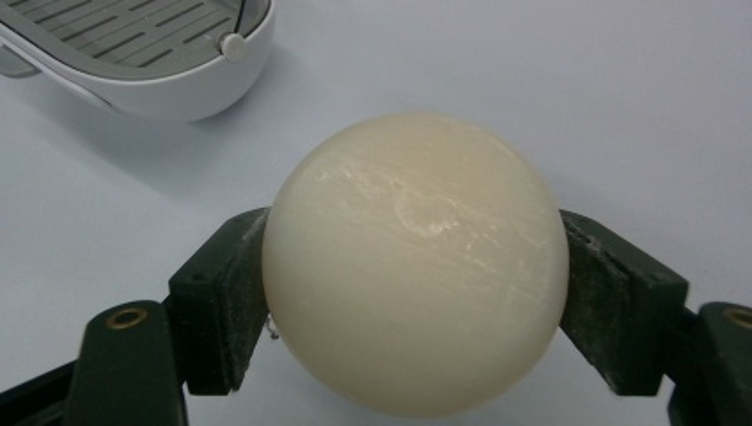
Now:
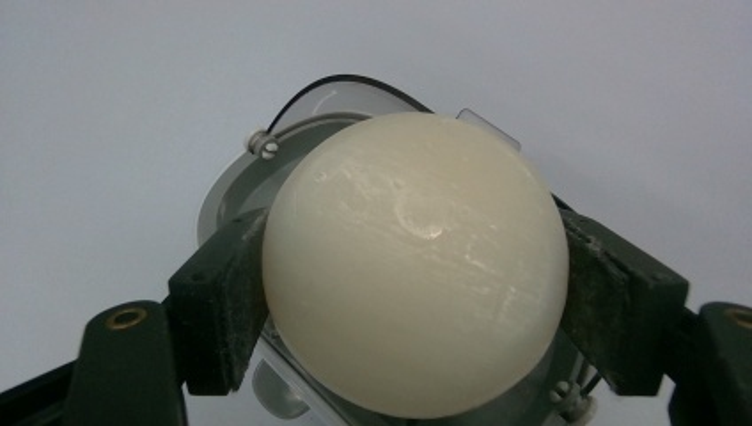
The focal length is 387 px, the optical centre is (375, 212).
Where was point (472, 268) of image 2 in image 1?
moved
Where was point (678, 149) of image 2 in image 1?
out of view
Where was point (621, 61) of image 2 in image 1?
out of view
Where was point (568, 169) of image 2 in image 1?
out of view
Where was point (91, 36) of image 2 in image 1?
out of view
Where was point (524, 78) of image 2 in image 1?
out of view
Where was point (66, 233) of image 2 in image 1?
out of view
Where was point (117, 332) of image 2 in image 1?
on the gripper
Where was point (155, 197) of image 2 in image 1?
out of view
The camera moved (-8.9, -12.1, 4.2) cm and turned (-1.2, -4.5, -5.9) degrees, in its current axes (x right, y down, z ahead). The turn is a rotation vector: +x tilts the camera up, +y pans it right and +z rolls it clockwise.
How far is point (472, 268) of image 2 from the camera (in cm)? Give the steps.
In image 1: it moved, so can't triangulate
Depth ≈ 7.3 cm
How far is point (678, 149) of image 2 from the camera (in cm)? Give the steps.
In image 1: out of view, so can't triangulate
Depth ≈ 16.9 cm
